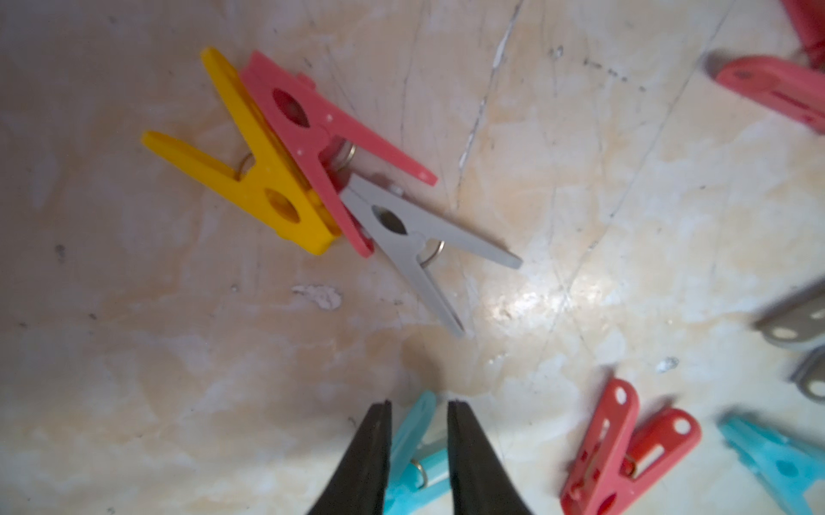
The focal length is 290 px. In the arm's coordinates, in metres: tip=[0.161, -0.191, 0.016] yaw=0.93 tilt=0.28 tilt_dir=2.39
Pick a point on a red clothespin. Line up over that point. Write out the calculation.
Red clothespin: pixel (620, 465)
Spot straight below the gripper: (415, 399)
Error right in the image ≈ 0.074 m
Error up in the image ≈ -0.024 m
Image right, in the arm's axes = (cos(yaw), sin(yaw)) = (cos(0.93), sin(0.93)) = (0.598, 0.802)
Image up, in the arm's axes = (-sin(yaw), cos(yaw)) = (-0.802, 0.598)
Move = error right · image right + error up · image up = 0.074 · (0.598, 0.802) + (-0.024) · (-0.802, 0.598) = (0.064, 0.045) m
Goal = tip + move = (0.161, -0.191) + (0.064, 0.045) = (0.225, -0.146) m
Length of the move = √(0.064² + 0.045²) = 0.078 m
Lined up to begin with (within 0.02 m)? 0.078 ≥ 0.02, so no
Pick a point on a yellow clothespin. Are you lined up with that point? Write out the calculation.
Yellow clothespin: pixel (273, 194)
Spot straight below the gripper: (415, 399)
Error right in the image ≈ -0.039 m
Error up in the image ≈ 0.068 m
Image right, in the arm's axes = (cos(yaw), sin(yaw)) = (cos(0.93), sin(0.93)) = (0.598, 0.802)
Image up, in the arm's axes = (-sin(yaw), cos(yaw)) = (-0.802, 0.598)
Move = error right · image right + error up · image up = -0.039 · (0.598, 0.802) + 0.068 · (-0.802, 0.598) = (-0.078, 0.009) m
Goal = tip + move = (0.161, -0.191) + (-0.078, 0.009) = (0.083, -0.182) m
Length of the move = √((-0.078)² + 0.009²) = 0.079 m
Lined up (within 0.02 m)? 0.079 ≥ 0.02, so no
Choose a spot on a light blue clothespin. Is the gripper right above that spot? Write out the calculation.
Light blue clothespin: pixel (410, 492)
Spot straight below the gripper: (415, 399)
Error right in the image ≈ -0.003 m
Error up in the image ≈ -0.028 m
Image right, in the arm's axes = (cos(yaw), sin(yaw)) = (cos(0.93), sin(0.93)) = (0.598, 0.802)
Image up, in the arm's axes = (-sin(yaw), cos(yaw)) = (-0.802, 0.598)
Move = error right · image right + error up · image up = -0.003 · (0.598, 0.802) + (-0.028) · (-0.802, 0.598) = (0.021, -0.019) m
Goal = tip + move = (0.161, -0.191) + (0.021, -0.019) = (0.182, -0.210) m
Length of the move = √(0.021² + (-0.019)²) = 0.028 m
Lined up (within 0.02 m)? 0.028 ≥ 0.02, so no
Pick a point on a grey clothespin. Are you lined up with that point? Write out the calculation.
Grey clothespin: pixel (396, 222)
Spot straight below the gripper: (415, 399)
Error right in the image ≈ -0.005 m
Error up in the image ≈ 0.060 m
Image right, in the arm's axes = (cos(yaw), sin(yaw)) = (cos(0.93), sin(0.93)) = (0.598, 0.802)
Image up, in the arm's axes = (-sin(yaw), cos(yaw)) = (-0.802, 0.598)
Move = error right · image right + error up · image up = -0.005 · (0.598, 0.802) + 0.060 · (-0.802, 0.598) = (-0.051, 0.032) m
Goal = tip + move = (0.161, -0.191) + (-0.051, 0.032) = (0.110, -0.159) m
Length of the move = √((-0.051)² + 0.032²) = 0.060 m
Lined up (within 0.02 m)? 0.060 ≥ 0.02, so no
